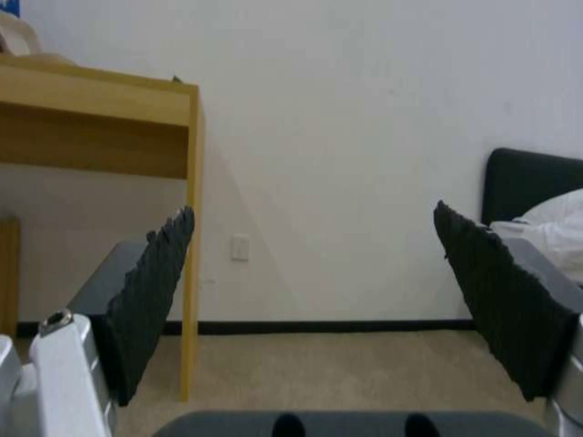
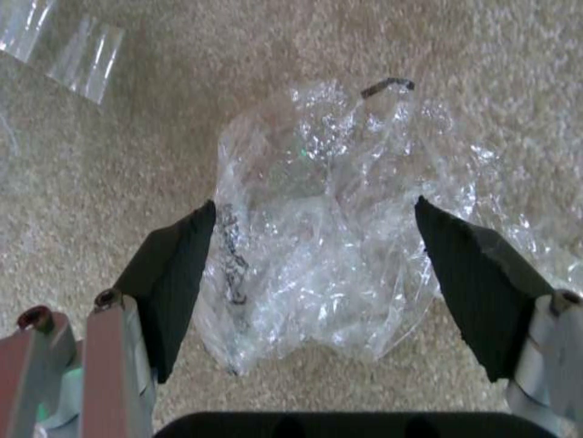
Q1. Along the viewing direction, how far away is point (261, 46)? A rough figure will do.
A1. Maybe 0.2 meters.

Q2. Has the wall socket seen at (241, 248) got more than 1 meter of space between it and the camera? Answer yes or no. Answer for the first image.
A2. yes

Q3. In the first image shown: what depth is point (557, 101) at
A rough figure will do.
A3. About 1.8 meters from the camera.

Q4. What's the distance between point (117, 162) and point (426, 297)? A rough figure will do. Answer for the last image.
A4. Roughly 0.2 meters in a straight line.

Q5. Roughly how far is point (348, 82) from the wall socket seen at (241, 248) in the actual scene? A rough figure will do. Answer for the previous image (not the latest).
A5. Best guess: 0.8 meters.

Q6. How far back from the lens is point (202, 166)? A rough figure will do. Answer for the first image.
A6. Estimated at 1.3 meters.

